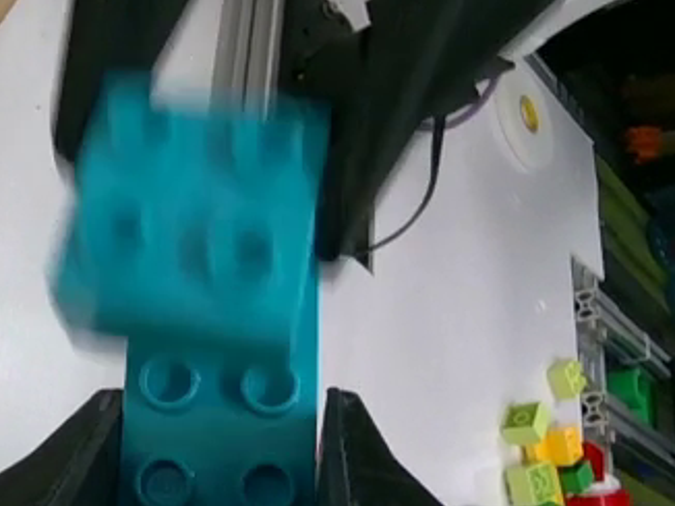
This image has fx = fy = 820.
Question: Does the cyan lego @ (193, 220) measure narrower than 5.6 cm? (Y/N)
Answer: Y

Question: With the wrist camera held in place, toward which side should the cyan lego @ (193, 220) be moved to centre it horizontally in the image?
Answer: right

